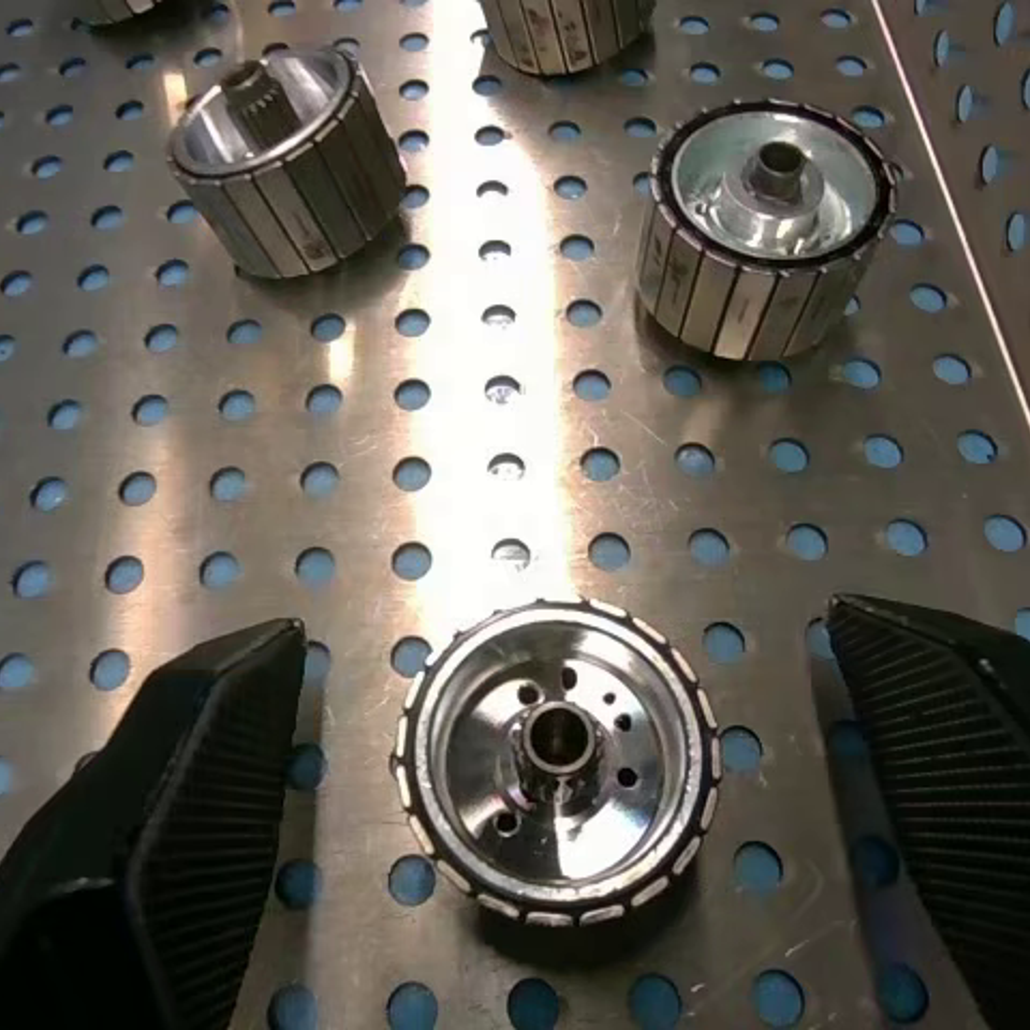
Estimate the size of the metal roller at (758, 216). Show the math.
Real size ~ 3.8 cm
Opposite edges: (694, 346), (813, 108)
Apparent size = sqrt((813 - 694)**2 + (346 - 108)**2) = 266 px
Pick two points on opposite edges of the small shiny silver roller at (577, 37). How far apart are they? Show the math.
Real size ~ 2.8 cm
Opposite edges: (492, 37), (636, 37)
Apparent size = 636 - 492 = 144 px
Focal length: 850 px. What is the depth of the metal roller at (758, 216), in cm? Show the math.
Depth = focal length * real size / apparent size = 850 * 3.8 / 266 = 12.1 cm
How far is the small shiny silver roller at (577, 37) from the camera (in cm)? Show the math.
Depth = focal length * real size / apparent size = 850 * 2.8 / 144 = 16.5 cm
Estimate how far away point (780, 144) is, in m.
0.12
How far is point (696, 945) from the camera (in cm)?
10.3
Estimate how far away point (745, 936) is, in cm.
10.3
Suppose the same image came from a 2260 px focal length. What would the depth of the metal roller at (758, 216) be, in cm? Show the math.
Depth = focal length * real size / apparent size = 2260 * 3.8 / 266 = 32.3 cm
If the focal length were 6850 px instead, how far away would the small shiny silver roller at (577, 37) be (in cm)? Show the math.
Depth = focal length * real size / apparent size = 6850 * 2.8 / 144 = 133.2 cm
